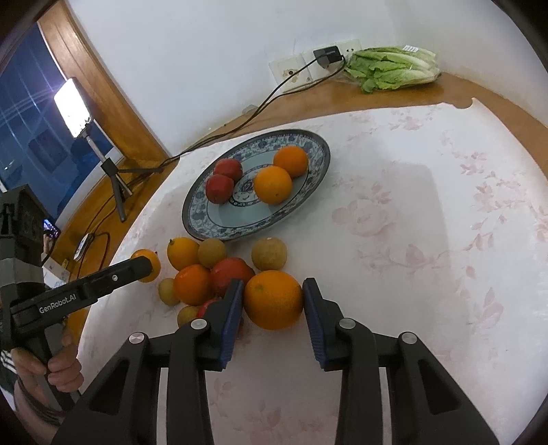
How far is point (438, 308) to point (297, 258)? Measure in millimetres.
Answer: 105mm
Can you tell how far point (297, 258) is from the camera? Measure in millimetres.
Answer: 153mm
Find the distance between point (246, 308) and the camera. Measure in millimetres.
Answer: 112mm
